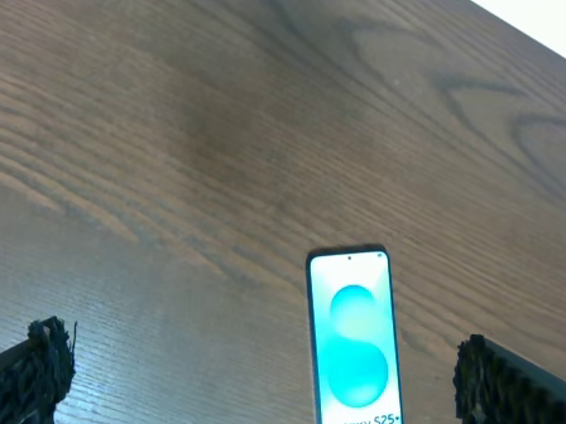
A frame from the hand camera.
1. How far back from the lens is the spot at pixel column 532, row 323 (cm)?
~41.5 cm
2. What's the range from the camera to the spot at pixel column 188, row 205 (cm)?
~32.8 cm
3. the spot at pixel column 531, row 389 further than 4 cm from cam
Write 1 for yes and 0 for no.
1
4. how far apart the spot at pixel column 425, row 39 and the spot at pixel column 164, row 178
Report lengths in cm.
~28.8 cm
